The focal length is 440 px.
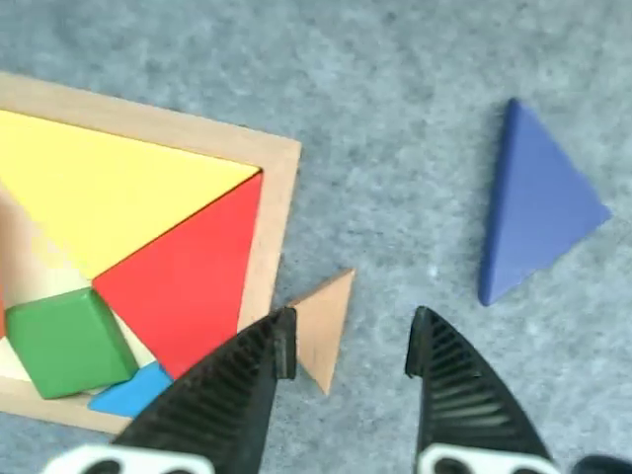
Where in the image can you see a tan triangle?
[323,331]

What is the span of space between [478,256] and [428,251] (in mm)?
17

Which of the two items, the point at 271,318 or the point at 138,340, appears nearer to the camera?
the point at 271,318

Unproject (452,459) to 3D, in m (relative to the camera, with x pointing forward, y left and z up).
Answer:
(0.073, -0.020, -0.036)

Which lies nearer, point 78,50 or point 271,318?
point 271,318

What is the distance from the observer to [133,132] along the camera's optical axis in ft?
0.432

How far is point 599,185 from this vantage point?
0.466 feet

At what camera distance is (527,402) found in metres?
0.167

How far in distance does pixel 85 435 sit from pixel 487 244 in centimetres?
17.0

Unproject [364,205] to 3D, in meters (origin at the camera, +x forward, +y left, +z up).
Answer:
(0.146, -0.012, 0.010)

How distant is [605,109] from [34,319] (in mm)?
195

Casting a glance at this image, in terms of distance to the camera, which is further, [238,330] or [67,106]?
[238,330]

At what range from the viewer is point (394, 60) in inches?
5.22

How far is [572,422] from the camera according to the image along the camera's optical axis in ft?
0.554

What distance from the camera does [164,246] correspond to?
0.141 meters

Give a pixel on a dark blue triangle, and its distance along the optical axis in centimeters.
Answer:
(533,202), 13.3 centimeters

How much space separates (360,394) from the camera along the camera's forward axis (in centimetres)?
16.8

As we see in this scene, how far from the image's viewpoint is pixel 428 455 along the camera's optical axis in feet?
0.246

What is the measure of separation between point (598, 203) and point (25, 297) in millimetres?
191
